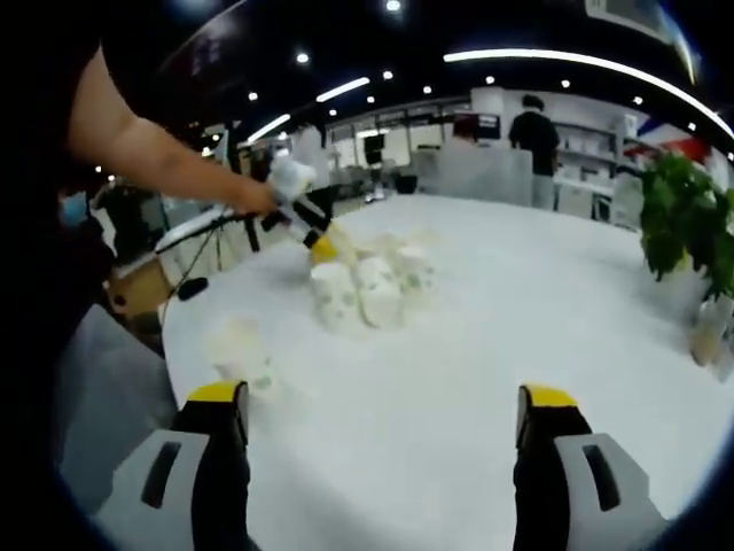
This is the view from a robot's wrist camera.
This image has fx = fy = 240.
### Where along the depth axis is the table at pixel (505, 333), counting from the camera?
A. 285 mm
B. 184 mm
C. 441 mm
A.

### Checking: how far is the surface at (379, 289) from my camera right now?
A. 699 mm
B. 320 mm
B.

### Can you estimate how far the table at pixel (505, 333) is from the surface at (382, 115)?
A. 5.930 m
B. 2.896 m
A.

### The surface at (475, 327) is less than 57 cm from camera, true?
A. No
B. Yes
B.

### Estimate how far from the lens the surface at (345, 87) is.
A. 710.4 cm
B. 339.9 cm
B.

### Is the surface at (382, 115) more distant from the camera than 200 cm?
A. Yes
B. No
A.

